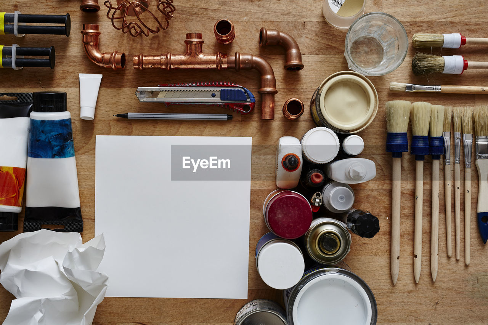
The span of the small tin with white lid at (278, 261) from edge to edge is 7 cm.
The paint can with cream lid at (344, 102) is approximately 9 cm in width.
Measured across, the paint tube with blue paint at (51, 168) comes to 7 cm.
The real-world width of the paint can with red lid at (287, 213) is close to 7 cm.
The true length of the copper pipe at (216, 63), not its pixel size, is 20 cm.
The length of the paint tube with blue paint at (51, 168) is about 19 cm.
